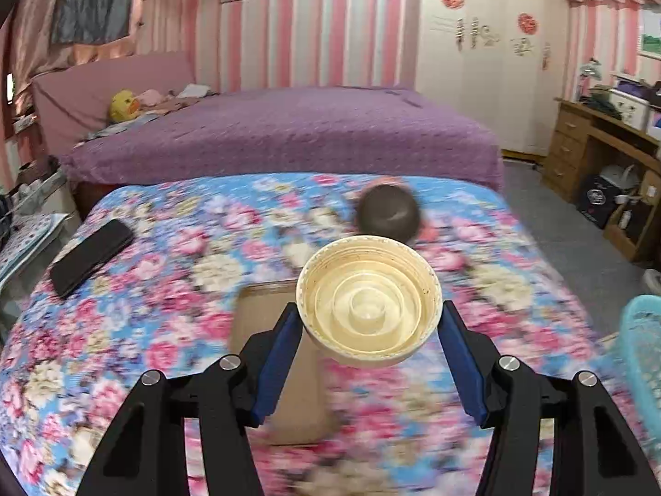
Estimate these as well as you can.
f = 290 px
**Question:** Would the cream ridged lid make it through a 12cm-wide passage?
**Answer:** Yep.

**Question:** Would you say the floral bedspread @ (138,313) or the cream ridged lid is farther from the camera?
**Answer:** The floral bedspread.

